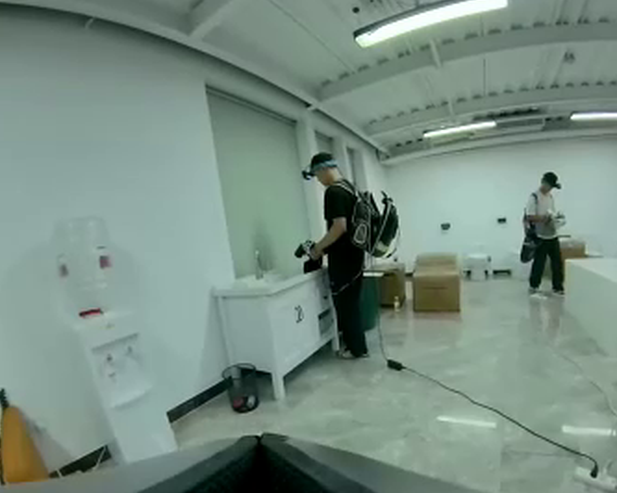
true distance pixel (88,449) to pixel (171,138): 2.07 metres.
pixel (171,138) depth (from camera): 1.83 metres.
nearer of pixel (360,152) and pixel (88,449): Pixel (88,449).
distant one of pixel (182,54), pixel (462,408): Pixel (182,54).
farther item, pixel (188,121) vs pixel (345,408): Pixel (188,121).
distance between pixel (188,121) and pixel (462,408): 2.67 metres.
